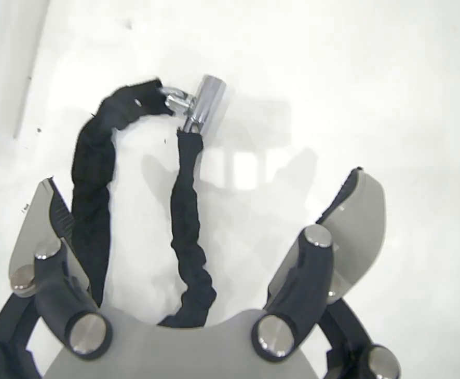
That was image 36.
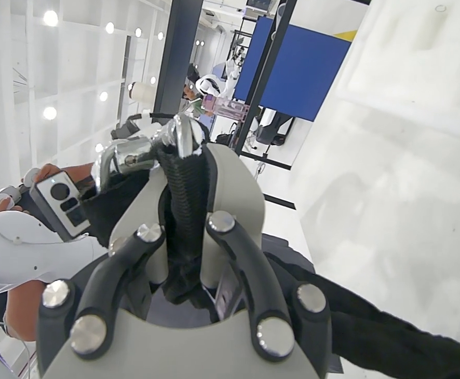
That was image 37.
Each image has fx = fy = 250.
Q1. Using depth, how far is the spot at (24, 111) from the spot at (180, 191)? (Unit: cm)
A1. 519.3 cm

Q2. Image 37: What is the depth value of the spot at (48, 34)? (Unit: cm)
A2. 356.7 cm

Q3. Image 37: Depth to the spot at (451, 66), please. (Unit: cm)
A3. 23.1 cm

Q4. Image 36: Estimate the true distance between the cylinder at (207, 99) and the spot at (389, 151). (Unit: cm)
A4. 13.9 cm

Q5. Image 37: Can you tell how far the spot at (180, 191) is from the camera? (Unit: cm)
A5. 10.3 cm

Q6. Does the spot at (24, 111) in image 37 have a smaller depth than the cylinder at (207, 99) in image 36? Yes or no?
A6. no

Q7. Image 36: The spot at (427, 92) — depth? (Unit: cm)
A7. 18.2 cm

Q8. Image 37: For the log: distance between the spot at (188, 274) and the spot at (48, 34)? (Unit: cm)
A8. 538.9 cm

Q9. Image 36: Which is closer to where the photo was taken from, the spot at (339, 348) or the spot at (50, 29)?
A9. the spot at (339, 348)

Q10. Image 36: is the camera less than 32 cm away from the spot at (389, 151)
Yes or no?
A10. yes

